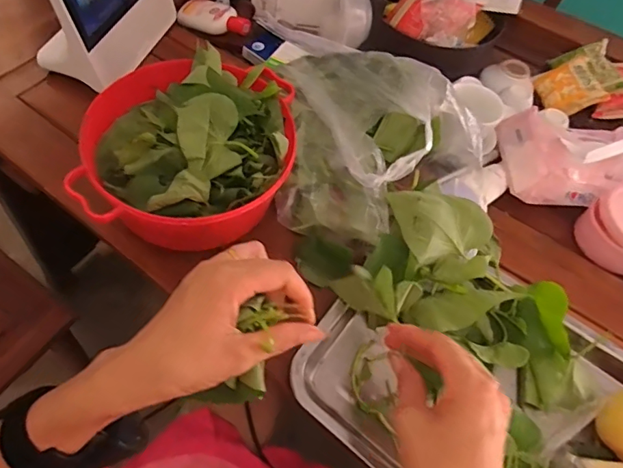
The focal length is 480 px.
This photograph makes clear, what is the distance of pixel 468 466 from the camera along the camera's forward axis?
0.32 meters

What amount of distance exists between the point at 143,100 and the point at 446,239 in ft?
1.17

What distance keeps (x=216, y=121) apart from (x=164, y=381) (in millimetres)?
258

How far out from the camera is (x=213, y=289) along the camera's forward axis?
1.010 ft

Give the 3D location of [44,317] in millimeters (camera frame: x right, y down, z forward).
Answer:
(-388, 121, 670)

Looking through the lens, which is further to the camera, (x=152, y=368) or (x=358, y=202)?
(x=358, y=202)

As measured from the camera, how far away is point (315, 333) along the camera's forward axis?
1.123 ft

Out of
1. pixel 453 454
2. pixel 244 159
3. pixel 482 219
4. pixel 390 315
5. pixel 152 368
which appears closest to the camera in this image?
pixel 152 368

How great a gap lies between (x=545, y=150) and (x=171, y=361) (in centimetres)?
49.6

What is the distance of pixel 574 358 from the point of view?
0.51 m

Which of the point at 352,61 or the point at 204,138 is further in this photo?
the point at 352,61

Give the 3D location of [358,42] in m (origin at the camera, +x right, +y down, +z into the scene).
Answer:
(0.067, -0.285, 0.711)

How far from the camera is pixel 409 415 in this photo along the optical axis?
347 millimetres

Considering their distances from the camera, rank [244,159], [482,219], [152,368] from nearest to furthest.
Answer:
[152,368]
[244,159]
[482,219]

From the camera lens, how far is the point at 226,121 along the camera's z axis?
1.515 feet

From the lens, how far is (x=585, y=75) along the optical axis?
0.73 metres

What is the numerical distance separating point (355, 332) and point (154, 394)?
241 mm

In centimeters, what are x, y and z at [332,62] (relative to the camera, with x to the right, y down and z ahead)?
(2.3, -20.8, 57.6)

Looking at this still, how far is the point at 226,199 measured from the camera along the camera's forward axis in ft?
1.48

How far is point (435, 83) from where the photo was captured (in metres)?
0.47

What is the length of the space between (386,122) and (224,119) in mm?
228

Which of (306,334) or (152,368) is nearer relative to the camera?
(152,368)

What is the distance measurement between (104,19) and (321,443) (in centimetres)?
73.8
